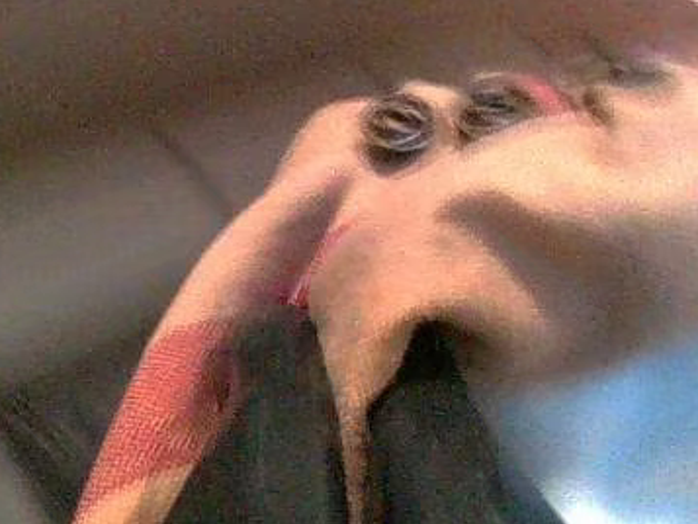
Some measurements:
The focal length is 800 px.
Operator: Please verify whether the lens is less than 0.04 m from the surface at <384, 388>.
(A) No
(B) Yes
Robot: A
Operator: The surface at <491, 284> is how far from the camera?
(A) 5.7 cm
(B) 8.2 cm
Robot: B
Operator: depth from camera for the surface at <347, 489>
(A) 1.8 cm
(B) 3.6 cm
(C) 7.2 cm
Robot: C
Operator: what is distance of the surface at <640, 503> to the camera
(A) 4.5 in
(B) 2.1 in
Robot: A
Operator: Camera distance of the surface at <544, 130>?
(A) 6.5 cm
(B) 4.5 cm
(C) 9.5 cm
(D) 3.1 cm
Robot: C
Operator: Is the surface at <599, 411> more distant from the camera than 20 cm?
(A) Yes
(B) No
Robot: B
